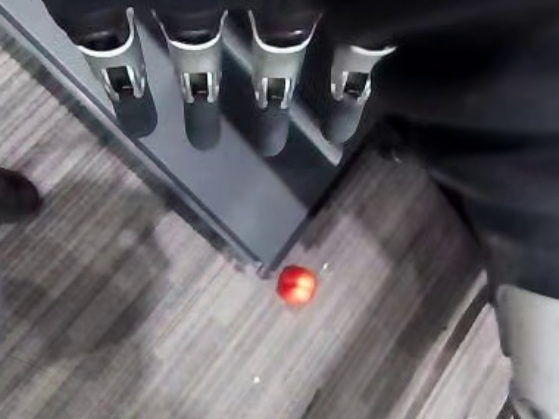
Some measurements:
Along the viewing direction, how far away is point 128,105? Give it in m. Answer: It's roughly 0.150 meters from the lens.
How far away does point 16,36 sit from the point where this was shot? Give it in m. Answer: It's roughly 0.437 meters from the lens.
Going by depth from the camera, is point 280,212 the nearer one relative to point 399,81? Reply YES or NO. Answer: NO.
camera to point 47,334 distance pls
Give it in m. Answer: Maybe 0.548 meters.
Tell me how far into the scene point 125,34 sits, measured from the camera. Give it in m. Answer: I'd estimate 0.117 meters.
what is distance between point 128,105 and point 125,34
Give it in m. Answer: I'd say 0.036 meters.
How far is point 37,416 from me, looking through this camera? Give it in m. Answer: It's about 0.537 meters away.
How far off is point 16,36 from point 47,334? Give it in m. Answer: About 0.347 meters, straight-line.
